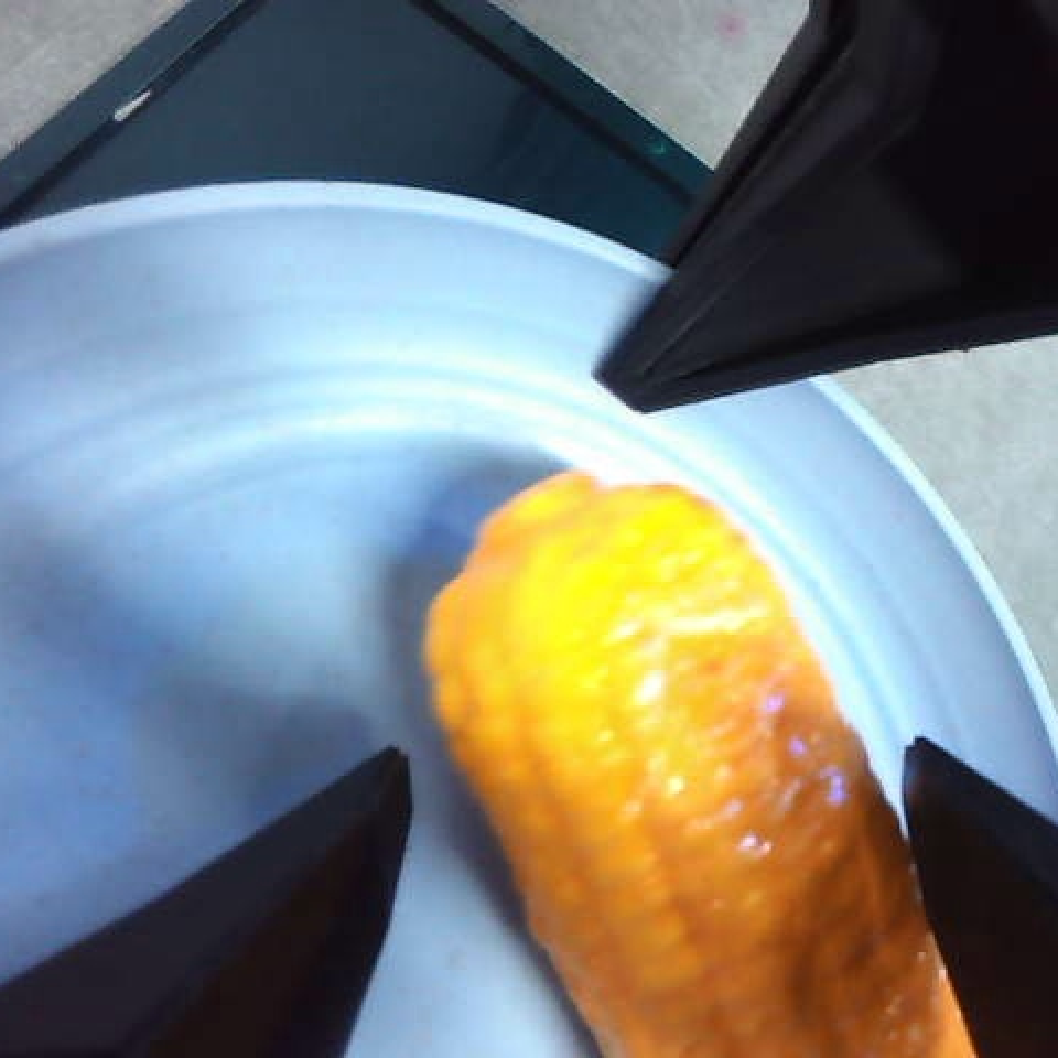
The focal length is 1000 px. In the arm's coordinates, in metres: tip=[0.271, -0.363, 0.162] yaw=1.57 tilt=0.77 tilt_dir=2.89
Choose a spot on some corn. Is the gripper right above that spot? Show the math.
Corn: pixel (660, 759)
Where the gripper would land: (668, 770)
Error right in the picture: about -0.002 m
Error up in the picture: about 0.000 m
Picture right, in the arm's axes = (cos(yaw), sin(yaw)) = (cos(1.57), sin(1.57)) = (0.001, 1.000)
Picture up, in the arm's axes = (-sin(yaw), cos(yaw)) = (-1.000, 0.001)
Move = error right * picture right + error up * picture up = -0.002 * (0.001, 1.000) + 0.000 * (-1.000, 0.001) = (0.000, -0.002) m
Target = tip + move = (0.271, -0.363) + (0.000, -0.002) = (0.271, -0.365) m
Distance to move = sqrt(0.000^2 + (-0.002)^2) = 0.002 m
Lined up (within 0.02 m)? 0.002 < 0.02, so yes
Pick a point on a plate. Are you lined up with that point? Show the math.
Plate: pixel (243, 408)
Where the gripper would land: (668, 770)
Error right in the picture: about -0.061 m
Error up in the picture: about 0.059 m
Picture right, in the arm's axes = (cos(yaw), sin(yaw)) = (cos(1.57), sin(1.57)) = (0.001, 1.000)
Picture up, in the arm's axes = (-sin(yaw), cos(yaw)) = (-1.000, 0.001)
Move = error right * picture right + error up * picture up = -0.061 * (0.001, 1.000) + 0.059 * (-1.000, 0.001) = (-0.059, -0.061) m
Target = tip + move = (0.271, -0.363) + (-0.059, -0.061) = (0.212, -0.424) m
Distance to move = sqrt((-0.059)^2 + (-0.061)^2) = 0.085 m
Lined up (within 0.02 m)? 0.085 >= 0.02, so no
